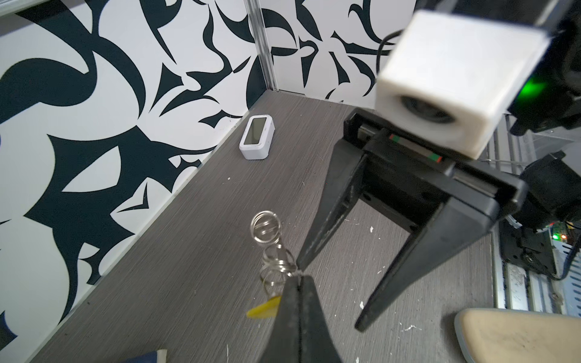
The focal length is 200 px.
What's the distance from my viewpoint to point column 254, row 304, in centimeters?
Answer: ~38.0 cm
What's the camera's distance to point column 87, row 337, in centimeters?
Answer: ~38.5 cm
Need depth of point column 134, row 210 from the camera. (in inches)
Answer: ~20.0 in
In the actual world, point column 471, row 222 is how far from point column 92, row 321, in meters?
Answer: ~0.628 m
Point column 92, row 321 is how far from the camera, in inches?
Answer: ~15.8 in
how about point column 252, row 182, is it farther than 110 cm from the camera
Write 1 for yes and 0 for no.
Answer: 0
